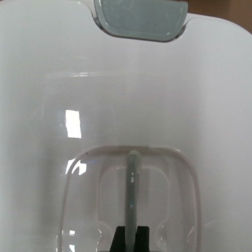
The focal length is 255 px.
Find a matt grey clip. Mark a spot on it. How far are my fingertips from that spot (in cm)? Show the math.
Where the fingertips would meet: pixel (131, 242), depth ≈ 16.4 cm
Matt grey clip: pixel (140, 15), depth ≈ 17.1 cm
Ahead = object depth - fingertip depth = 17.1 - 16.4 = 0.7 cm
Right of the fingertips ≈ 0.6 cm
Down from the fingertips ≈ -15.0 cm
Straight-line distance = √(ahead² + right² + down²) = √(0.7² + 0.6² + (-15.0)²) = 15.0 cm
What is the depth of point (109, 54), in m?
0.18
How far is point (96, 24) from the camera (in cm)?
17.1
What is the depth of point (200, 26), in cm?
18.1
